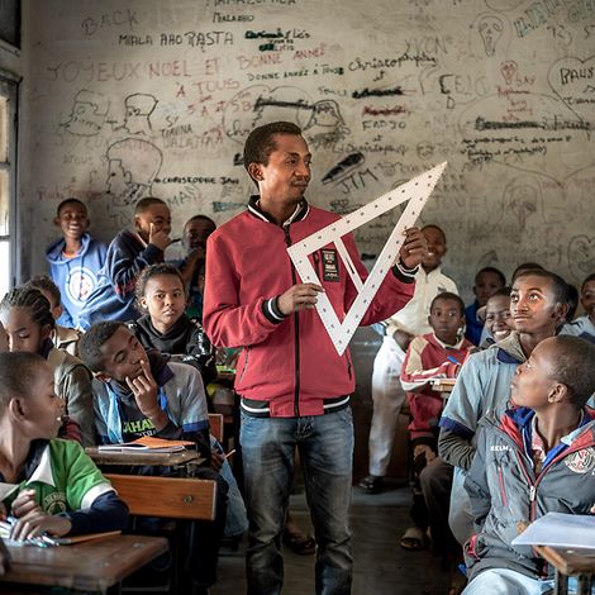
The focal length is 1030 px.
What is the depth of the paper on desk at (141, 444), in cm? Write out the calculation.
Endpoints: (100, 445), (195, 445)
True size ≈ 30.1 cm
Size in pixels = 195 − 100 = 95 px
Depth = focal length × true size ÷ size in pixels = 1030 × 30.1 ÷ 95 = 326.3 cm
